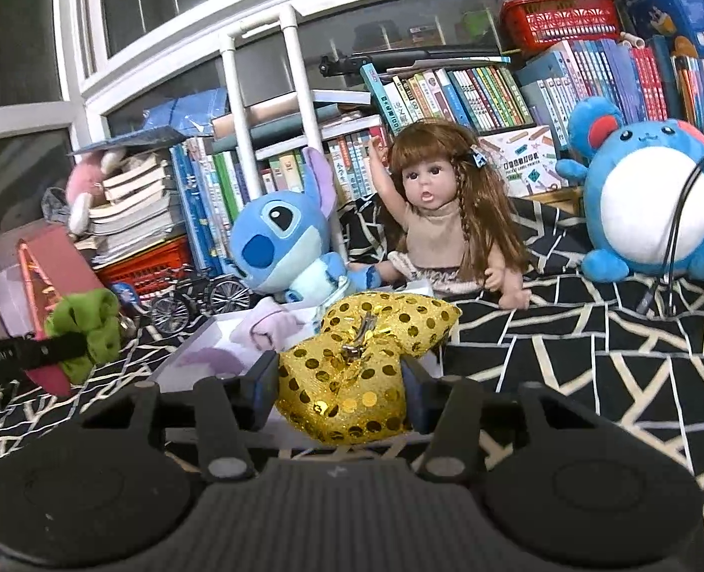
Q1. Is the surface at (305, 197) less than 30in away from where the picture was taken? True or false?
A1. true

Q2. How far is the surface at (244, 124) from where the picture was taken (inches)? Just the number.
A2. 20.6

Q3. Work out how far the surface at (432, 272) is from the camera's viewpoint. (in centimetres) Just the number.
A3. 47.6

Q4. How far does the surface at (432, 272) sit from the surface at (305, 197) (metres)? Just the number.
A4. 0.193

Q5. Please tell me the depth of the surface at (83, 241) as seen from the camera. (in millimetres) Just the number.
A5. 558

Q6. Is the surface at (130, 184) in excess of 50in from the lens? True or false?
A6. false

